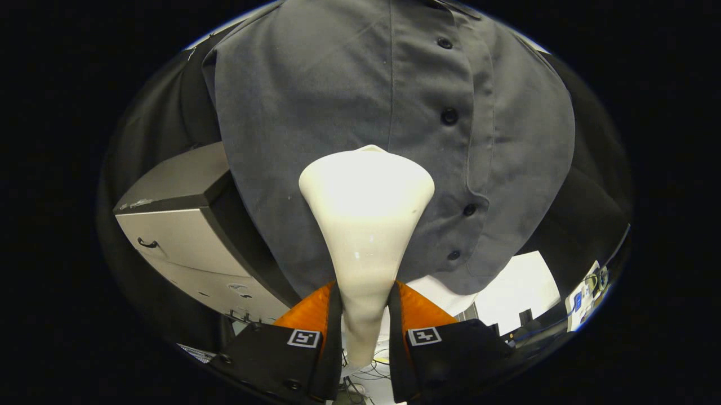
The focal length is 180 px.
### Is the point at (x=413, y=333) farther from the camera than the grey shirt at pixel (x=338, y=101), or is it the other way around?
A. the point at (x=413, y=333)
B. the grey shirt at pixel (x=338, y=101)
B.

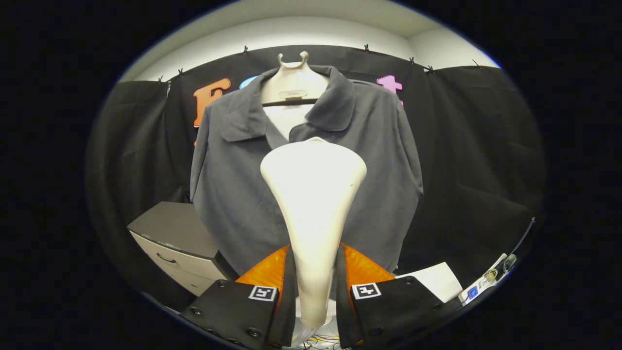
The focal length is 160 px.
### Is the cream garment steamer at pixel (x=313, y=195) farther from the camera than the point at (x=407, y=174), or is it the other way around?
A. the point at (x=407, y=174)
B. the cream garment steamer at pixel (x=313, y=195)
A.

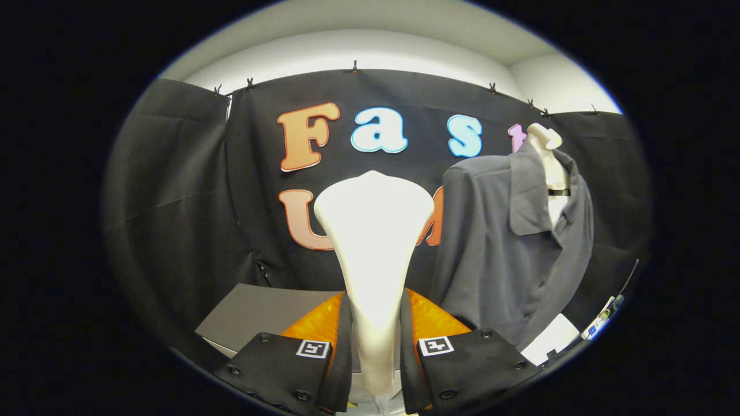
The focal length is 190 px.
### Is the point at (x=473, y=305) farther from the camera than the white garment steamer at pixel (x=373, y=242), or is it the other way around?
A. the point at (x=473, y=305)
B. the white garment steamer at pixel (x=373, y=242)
A.

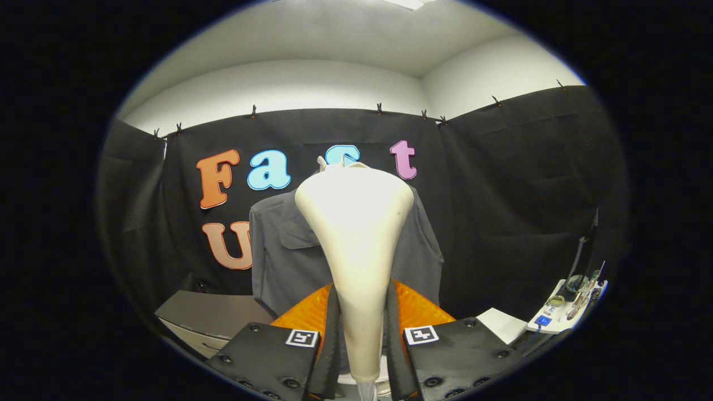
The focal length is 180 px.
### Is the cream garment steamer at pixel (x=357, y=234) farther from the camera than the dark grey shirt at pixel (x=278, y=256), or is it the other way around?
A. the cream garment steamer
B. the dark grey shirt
B.

